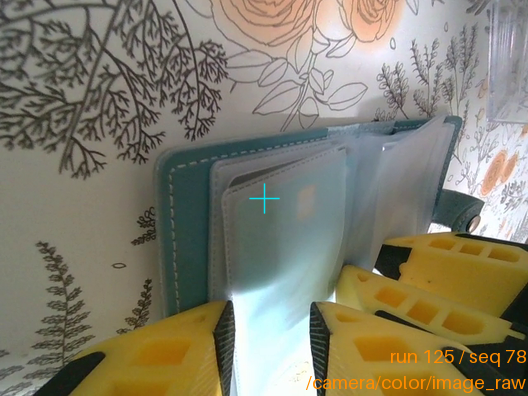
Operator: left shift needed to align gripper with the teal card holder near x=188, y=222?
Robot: Yes.
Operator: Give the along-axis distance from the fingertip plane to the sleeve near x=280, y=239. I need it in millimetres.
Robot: Roughly 16 mm.
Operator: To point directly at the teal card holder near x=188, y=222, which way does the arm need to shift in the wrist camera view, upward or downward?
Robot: Up.
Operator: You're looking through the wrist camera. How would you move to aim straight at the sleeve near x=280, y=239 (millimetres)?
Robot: That's 3 mm to the right and 16 mm up.
